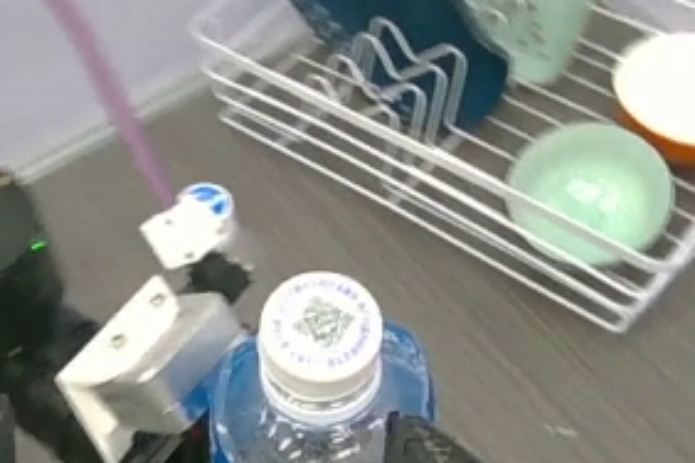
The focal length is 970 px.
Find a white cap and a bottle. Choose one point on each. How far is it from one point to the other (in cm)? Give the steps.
White cap: pixel (319, 343), depth ≈ 22.6 cm
Bottle: pixel (306, 392), depth ≈ 22.8 cm
Gap in the image plane ≈ 1.2 cm
Depth gap = 22.8 − 22.6 = 0.2 cm
Straight-line distance = √(gap in the image plane² + depth gap²) = √(1.2² + 0.2²) = 1.2 cm
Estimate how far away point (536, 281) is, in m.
0.734
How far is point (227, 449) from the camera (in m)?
0.263
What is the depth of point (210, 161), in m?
0.828
